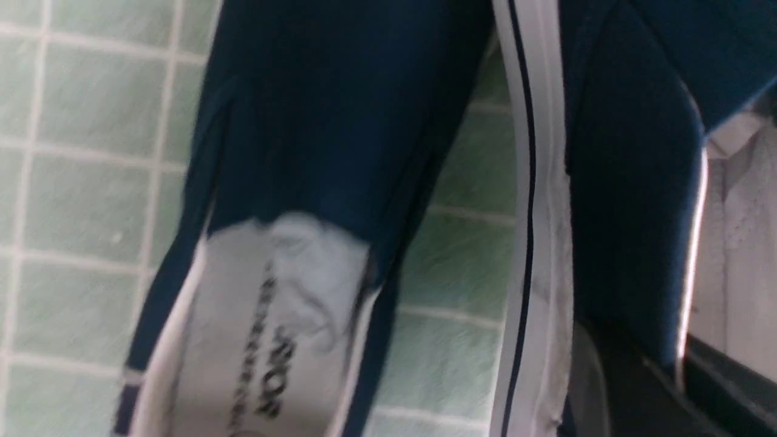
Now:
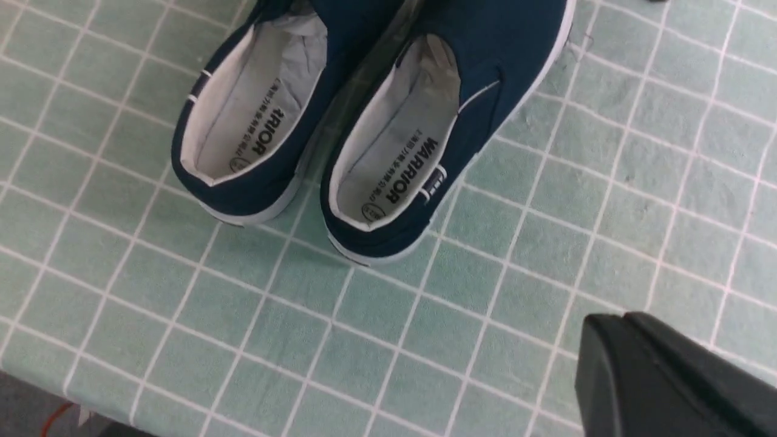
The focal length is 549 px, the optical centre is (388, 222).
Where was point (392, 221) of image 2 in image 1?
out of view
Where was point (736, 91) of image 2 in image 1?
out of view
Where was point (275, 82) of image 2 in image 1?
[268, 277]
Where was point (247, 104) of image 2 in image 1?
[226, 330]
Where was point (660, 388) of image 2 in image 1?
on the gripper
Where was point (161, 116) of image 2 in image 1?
[82, 357]
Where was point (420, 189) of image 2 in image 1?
out of view
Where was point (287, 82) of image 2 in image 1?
[291, 279]
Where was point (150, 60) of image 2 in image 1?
[30, 263]
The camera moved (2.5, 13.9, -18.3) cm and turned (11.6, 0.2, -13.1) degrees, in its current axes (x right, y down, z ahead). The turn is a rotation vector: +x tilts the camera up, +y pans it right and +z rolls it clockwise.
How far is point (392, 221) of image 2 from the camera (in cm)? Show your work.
Same point in image 1: out of view, so can't triangulate
Estimated depth ~ 31.0 cm
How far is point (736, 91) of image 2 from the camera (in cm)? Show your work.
Same point in image 1: out of view, so can't triangulate
Estimated depth ~ 39.3 cm
